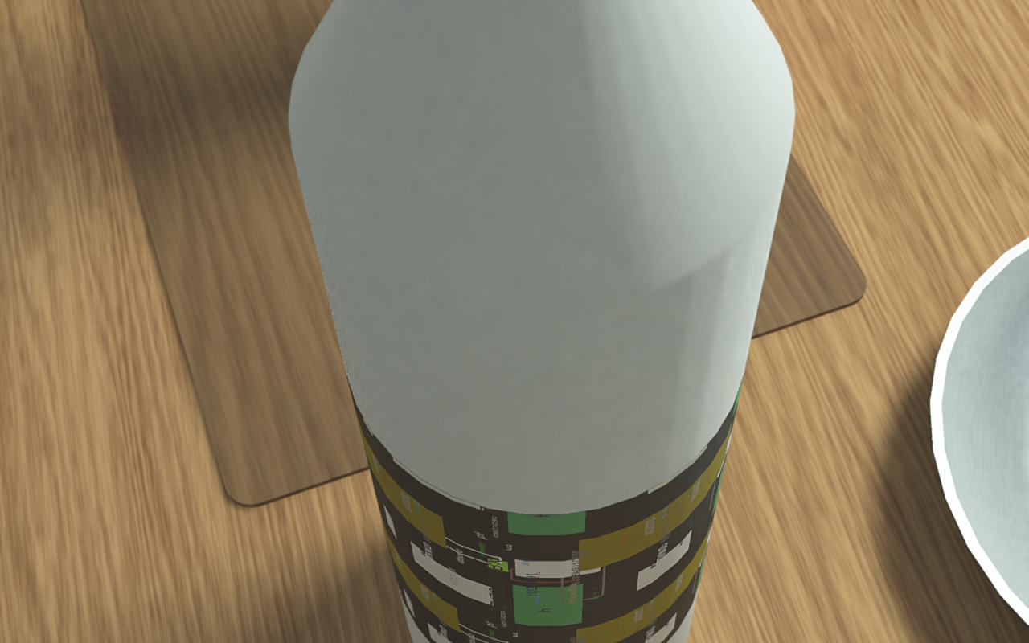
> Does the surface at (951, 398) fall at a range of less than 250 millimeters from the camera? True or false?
False
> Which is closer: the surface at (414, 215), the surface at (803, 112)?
surface at (414, 215)
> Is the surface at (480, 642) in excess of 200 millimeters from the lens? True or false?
True
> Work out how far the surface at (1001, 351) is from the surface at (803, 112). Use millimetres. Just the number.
127
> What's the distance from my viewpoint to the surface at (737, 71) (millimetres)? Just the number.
236
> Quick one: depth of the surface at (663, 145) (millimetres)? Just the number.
227
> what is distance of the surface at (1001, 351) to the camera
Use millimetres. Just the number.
475
